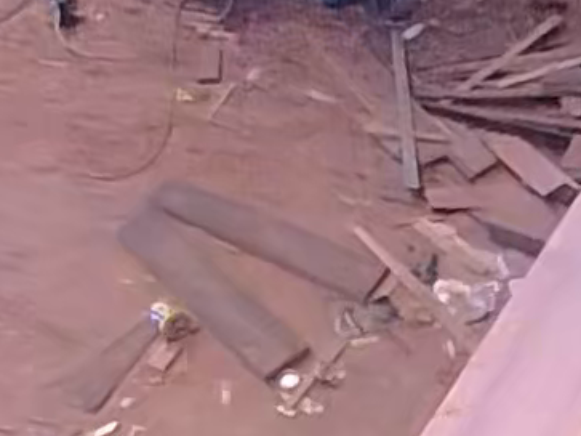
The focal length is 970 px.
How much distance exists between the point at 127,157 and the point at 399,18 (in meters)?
1.01

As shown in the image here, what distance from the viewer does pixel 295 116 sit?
103.34 inches

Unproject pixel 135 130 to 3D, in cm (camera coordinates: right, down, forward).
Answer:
(-38.0, -21.4, 239.4)

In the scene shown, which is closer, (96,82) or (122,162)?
(122,162)

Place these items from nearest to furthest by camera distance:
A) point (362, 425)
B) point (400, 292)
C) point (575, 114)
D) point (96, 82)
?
point (362, 425)
point (400, 292)
point (575, 114)
point (96, 82)

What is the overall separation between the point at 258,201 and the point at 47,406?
2.222ft

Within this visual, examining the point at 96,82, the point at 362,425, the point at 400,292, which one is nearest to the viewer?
the point at 362,425

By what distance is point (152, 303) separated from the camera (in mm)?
1974

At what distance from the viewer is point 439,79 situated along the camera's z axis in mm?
2608

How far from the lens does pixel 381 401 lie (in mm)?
1839

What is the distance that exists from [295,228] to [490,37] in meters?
1.00

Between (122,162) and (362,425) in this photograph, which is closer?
(362,425)

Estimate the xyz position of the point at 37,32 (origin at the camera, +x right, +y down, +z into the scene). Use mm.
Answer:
(-734, -537, 2851)

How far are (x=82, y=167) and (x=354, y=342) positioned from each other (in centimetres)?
86.2

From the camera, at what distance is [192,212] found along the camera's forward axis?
220.9 cm

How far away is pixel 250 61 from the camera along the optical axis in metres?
2.74

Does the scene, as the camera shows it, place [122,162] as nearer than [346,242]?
No

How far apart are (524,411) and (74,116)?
2.08 meters

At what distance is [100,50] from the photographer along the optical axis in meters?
2.71

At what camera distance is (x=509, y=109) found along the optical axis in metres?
2.44

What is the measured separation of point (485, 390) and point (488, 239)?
5.161 feet

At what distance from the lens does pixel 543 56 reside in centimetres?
251.7

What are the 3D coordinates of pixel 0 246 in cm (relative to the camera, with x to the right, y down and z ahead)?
(-65.8, 6.4, 222.9)
